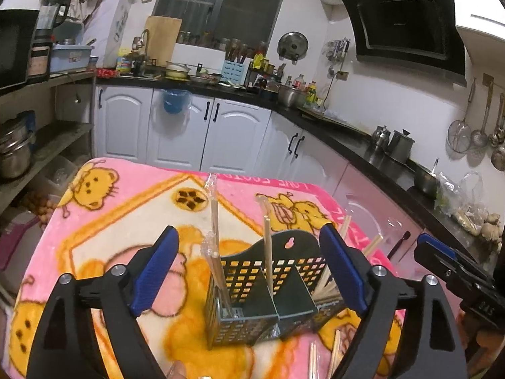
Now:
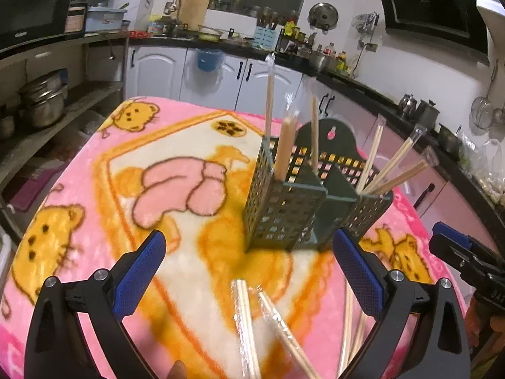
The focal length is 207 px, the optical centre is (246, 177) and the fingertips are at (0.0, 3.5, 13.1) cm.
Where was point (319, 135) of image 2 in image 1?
[272, 252]
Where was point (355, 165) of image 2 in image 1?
[317, 263]
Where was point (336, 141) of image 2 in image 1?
[295, 248]
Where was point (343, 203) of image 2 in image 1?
[299, 316]
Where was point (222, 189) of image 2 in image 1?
[183, 284]
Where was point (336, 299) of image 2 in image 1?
out of view
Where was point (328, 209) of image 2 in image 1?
[285, 318]
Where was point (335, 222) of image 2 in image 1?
[295, 324]
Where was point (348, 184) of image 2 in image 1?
[307, 290]
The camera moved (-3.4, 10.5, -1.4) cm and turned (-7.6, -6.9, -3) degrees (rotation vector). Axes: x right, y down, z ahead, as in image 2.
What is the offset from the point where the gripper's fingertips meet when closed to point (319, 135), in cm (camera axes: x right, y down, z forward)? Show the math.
In image 1: (272, 252)
Lens distortion: small
Corrected for the turn = (272, 252) rotated by (7.6, 6.9, 3) degrees = (293, 225)
Parallax in y = 225 - 135 = 90 px
Pixels from centre = 225 - 177 = 48 px
Depth = (focal length · move down - pixels from centre · move ahead) / parallax = (207 · 10.5 - 48 · (-1.4)) / 90 = (2173.5 - (-67.2)) / 90 = 2240.7 / 90 = 24.9 cm
Right of the camera ≈ 9.4 cm
Down from the camera ≈ -5.3 cm
From the fingertips = (right, down, depth) - fingertips = (9.4, -5.3, 24.9) - (0.0, 3.5, 13.1) = (9.4, -8.8, 11.8) cm
Between the fingers? no
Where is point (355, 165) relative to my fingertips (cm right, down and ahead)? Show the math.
In image 1: (317, 263)
Lens distortion: too large to triangulate
Depth ≈ 27.1 cm
Right of the camera ≈ 16.0 cm
Down from the camera ≈ -1.7 cm
From the fingertips = (right, down, depth) - fingertips = (16.0, -1.7, 27.1) - (0.0, 3.5, 13.1) = (16.0, -5.2, 14.0) cm
Between the fingers? no
